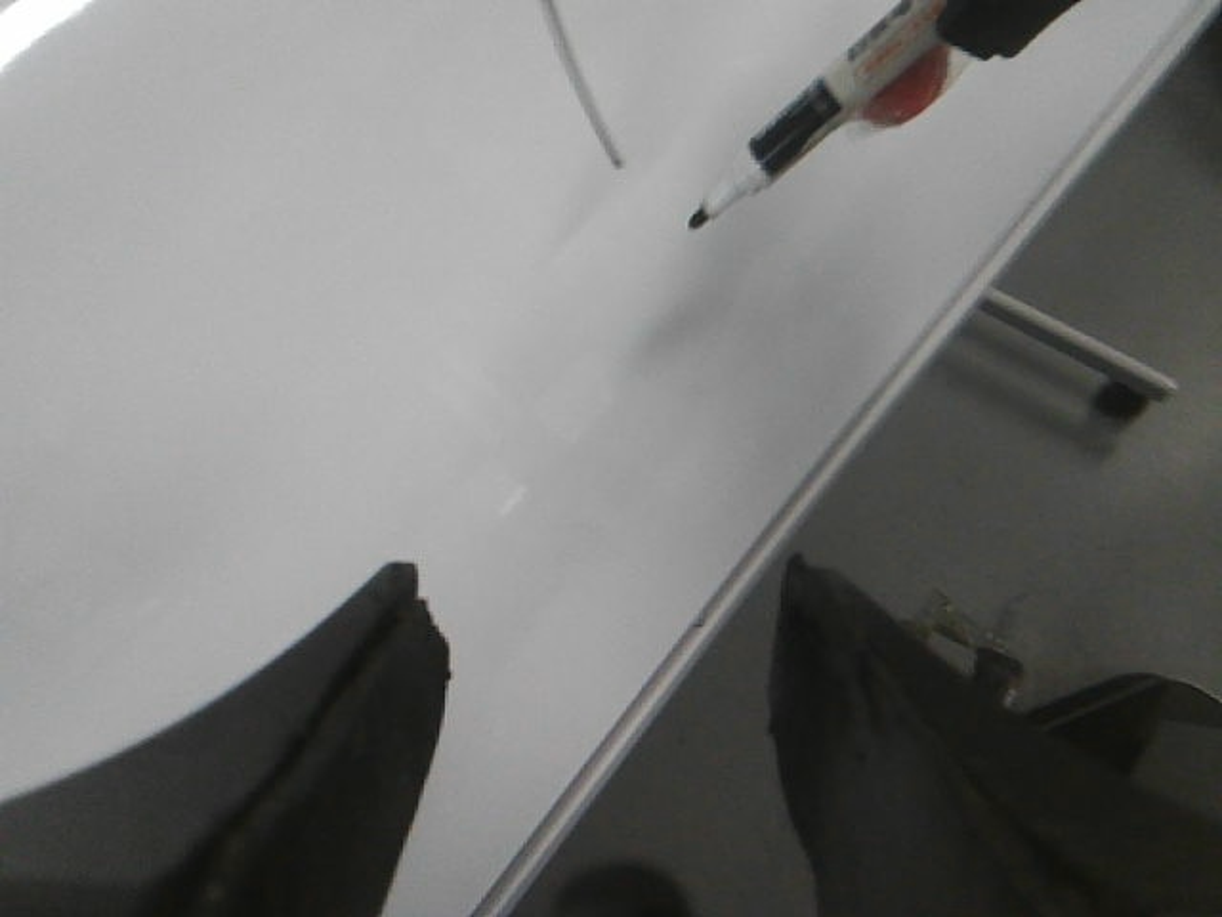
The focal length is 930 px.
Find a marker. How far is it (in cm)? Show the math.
Pixel: (902, 37)
Opposite edges: (801, 94), (832, 131)
Apparent span = √((832 − 801)² + (131 − 94)²) = 48 px
Physical span ≈ 1.4 cm
Depth = focal length × physical span ÷ apparent span = 930 × 1.4 ÷ 48 = 27.1 cm
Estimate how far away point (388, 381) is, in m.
0.332
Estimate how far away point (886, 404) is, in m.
0.485
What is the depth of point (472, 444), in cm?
35.7
